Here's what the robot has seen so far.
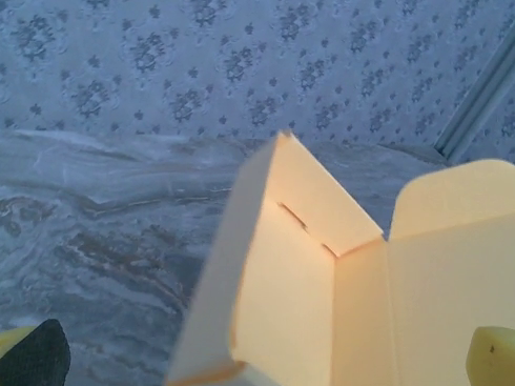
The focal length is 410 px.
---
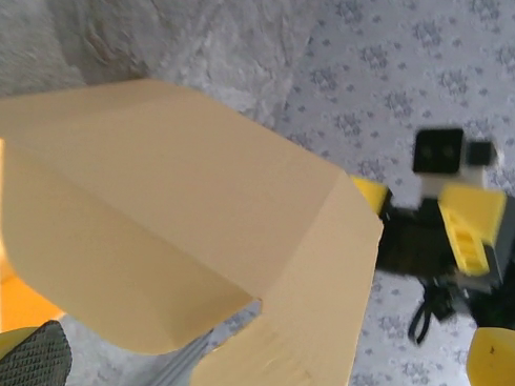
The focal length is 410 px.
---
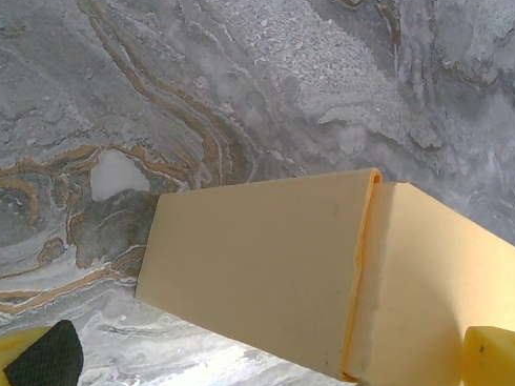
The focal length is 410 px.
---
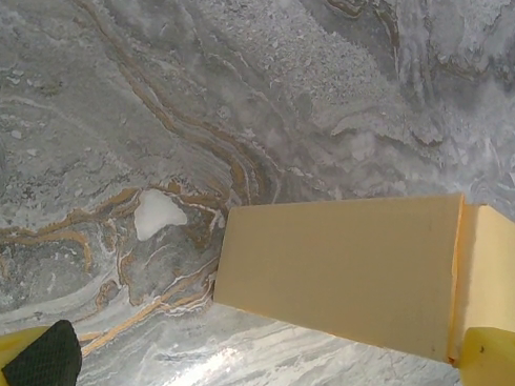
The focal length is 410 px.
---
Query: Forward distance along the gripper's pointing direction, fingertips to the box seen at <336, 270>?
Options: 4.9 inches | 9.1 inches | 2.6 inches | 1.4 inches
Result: 1.4 inches
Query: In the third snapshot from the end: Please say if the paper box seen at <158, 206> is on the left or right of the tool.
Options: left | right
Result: left
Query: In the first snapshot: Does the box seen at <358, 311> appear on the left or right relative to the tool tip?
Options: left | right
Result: right
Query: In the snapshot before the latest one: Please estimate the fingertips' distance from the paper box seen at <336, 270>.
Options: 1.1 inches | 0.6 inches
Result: 1.1 inches
